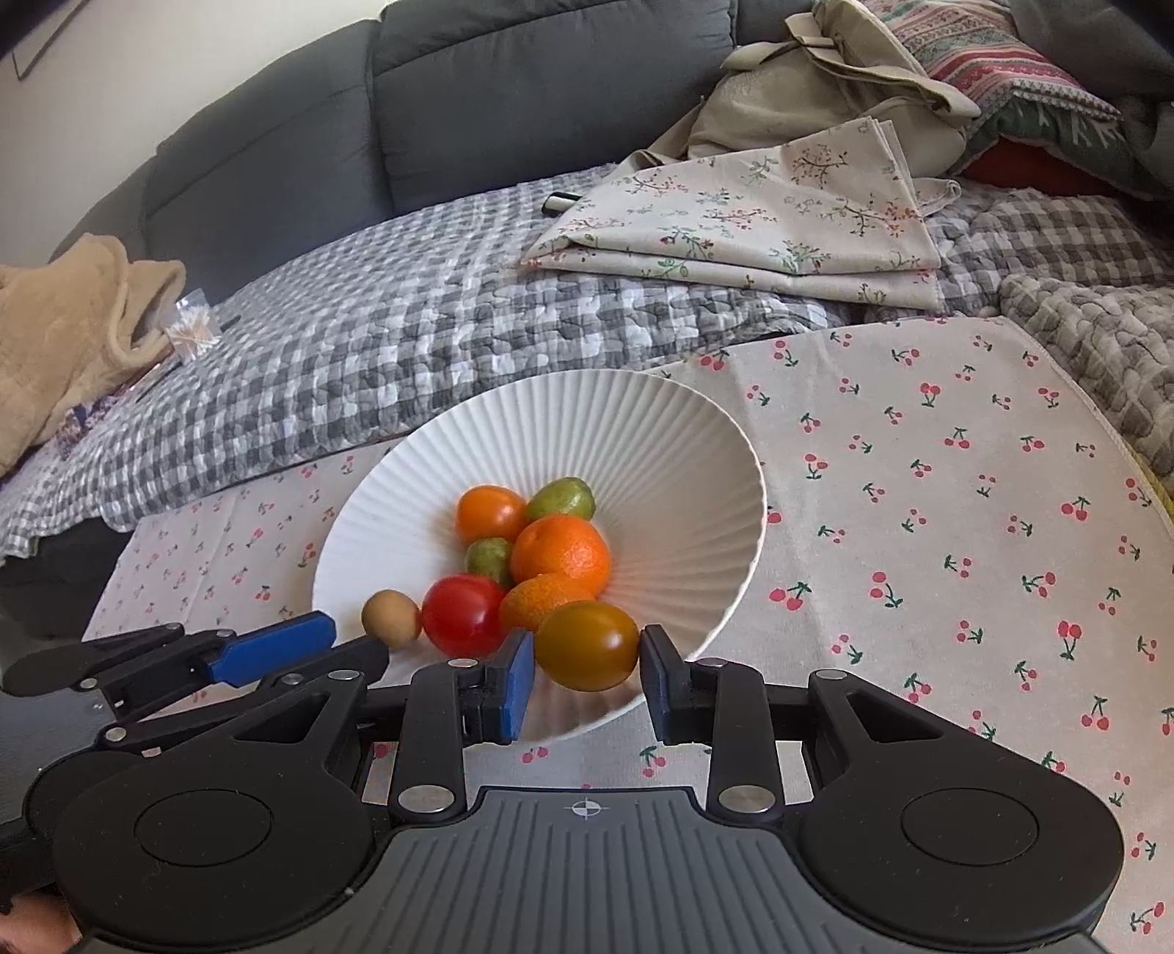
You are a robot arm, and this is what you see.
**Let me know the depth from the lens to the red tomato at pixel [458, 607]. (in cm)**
The red tomato at pixel [458, 607] sits about 21.1 centimeters away.

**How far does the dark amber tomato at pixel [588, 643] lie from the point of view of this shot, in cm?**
The depth is 13.5 centimeters.

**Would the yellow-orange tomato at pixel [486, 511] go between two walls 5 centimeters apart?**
yep

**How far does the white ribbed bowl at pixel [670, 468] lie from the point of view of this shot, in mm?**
That's 260 millimeters.

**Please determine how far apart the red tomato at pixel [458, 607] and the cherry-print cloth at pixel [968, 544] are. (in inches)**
Looks like 8.9 inches.

